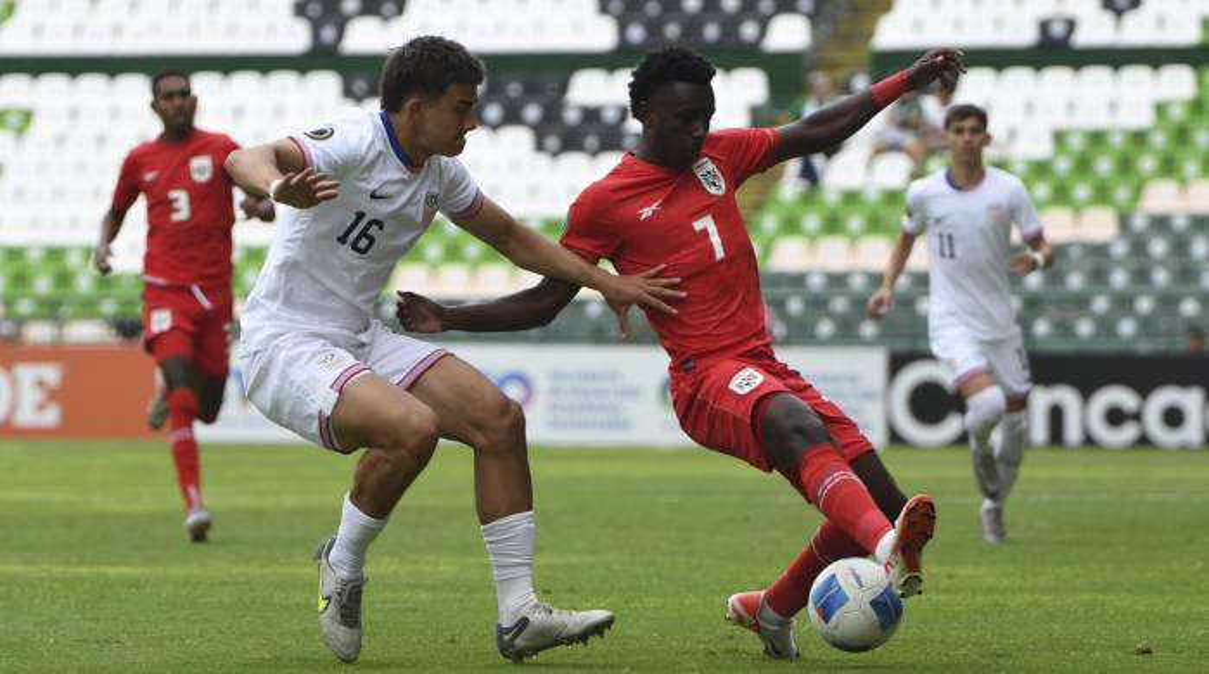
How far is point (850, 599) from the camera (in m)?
13.273
